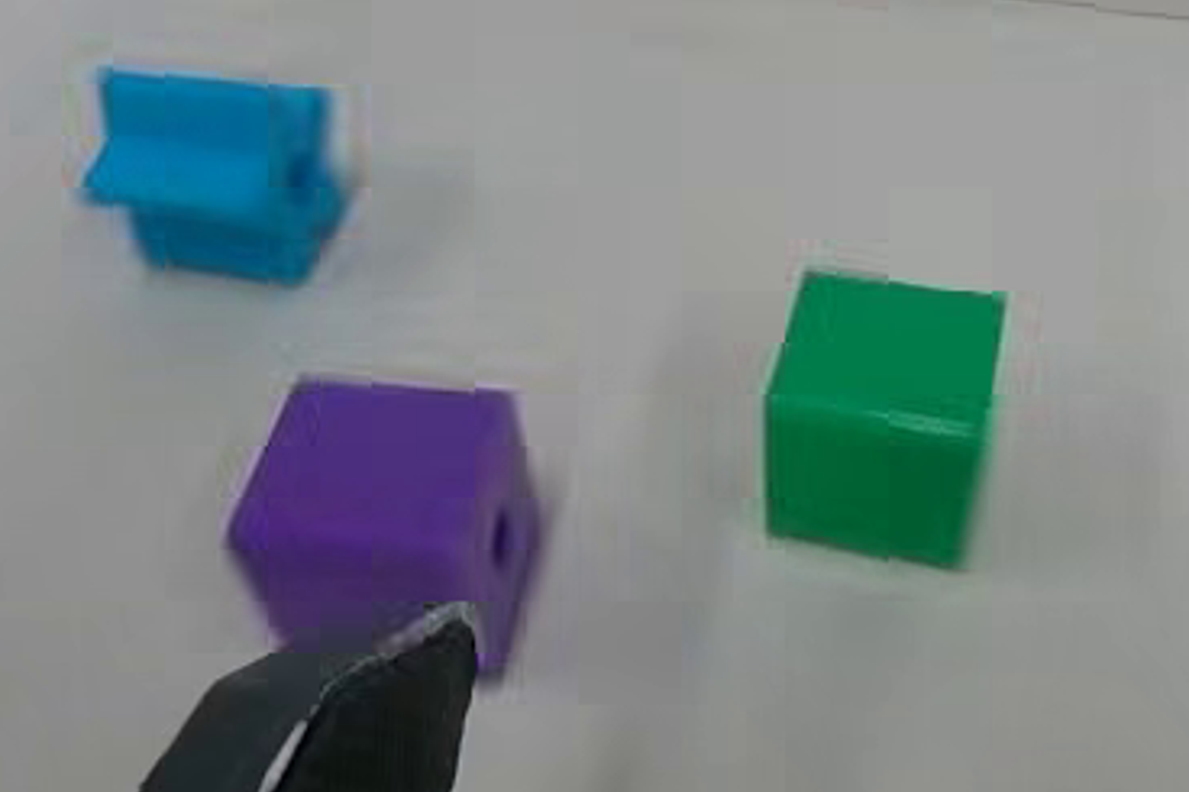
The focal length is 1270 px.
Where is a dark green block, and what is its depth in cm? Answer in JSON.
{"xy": [883, 379], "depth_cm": 17.0}
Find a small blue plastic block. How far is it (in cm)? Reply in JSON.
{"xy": [221, 179], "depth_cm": 21.0}
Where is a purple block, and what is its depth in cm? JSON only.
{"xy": [386, 502], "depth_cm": 15.3}
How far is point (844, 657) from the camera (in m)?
0.181
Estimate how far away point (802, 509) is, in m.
0.183
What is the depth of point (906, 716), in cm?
17.5
